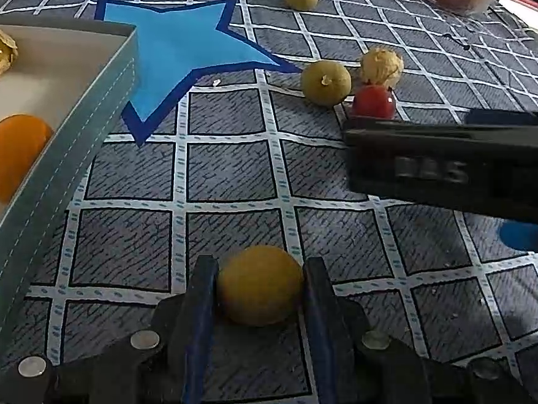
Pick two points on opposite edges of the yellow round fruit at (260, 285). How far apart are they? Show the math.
Physical span ≈ 2.5 cm
Endpoints: (260, 244), (260, 326)
Span in pixels = 326 - 244 = 82 px
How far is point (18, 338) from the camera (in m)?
0.100
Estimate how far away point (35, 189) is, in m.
0.109
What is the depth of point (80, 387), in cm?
6.4
